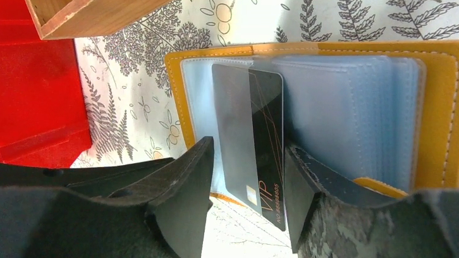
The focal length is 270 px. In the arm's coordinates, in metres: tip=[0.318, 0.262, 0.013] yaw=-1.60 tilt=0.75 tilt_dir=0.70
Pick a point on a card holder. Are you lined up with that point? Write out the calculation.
Card holder: at (449, 112)
Where the gripper would land, going straight down: (247, 143)
Offset right in the picture ≈ 0.085 m
Offset up in the picture ≈ 0.034 m
Picture right, in the arm's axes = (cos(yaw), sin(yaw)) = (cos(-1.60), sin(-1.60)) = (-0.029, -1.000)
Picture up, in the arm's axes = (-sin(yaw), cos(yaw)) = (1.000, -0.029)
Move = offset right · picture right + offset up · picture up = 0.085 · (-0.029, -1.000) + 0.034 · (1.000, -0.029) = (0.032, -0.086) m
Target = tip + move = (0.318, 0.262) + (0.032, -0.086) = (0.350, 0.176) m
Distance to move = √(0.032² + (-0.086)²) = 0.092 m
Lined up (within 0.02 m)? 0.092 ≥ 0.02, so no
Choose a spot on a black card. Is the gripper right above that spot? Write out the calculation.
Black card: at (267, 124)
Where the gripper would land, going straight down: (247, 143)
Offset right in the picture ≈ 0.017 m
Offset up in the picture ≈ 0.018 m
Picture right, in the arm's axes = (cos(yaw), sin(yaw)) = (cos(-1.60), sin(-1.60)) = (-0.029, -1.000)
Picture up, in the arm's axes = (-sin(yaw), cos(yaw)) = (1.000, -0.029)
Move = offset right · picture right + offset up · picture up = 0.017 · (-0.029, -1.000) + 0.018 · (1.000, -0.029) = (0.018, -0.018) m
Target = tip + move = (0.318, 0.262) + (0.018, -0.018) = (0.336, 0.244) m
Distance to move = √(0.018² + (-0.018)²) = 0.025 m
Lined up (within 0.02 m)? 0.025 ≥ 0.02, so no
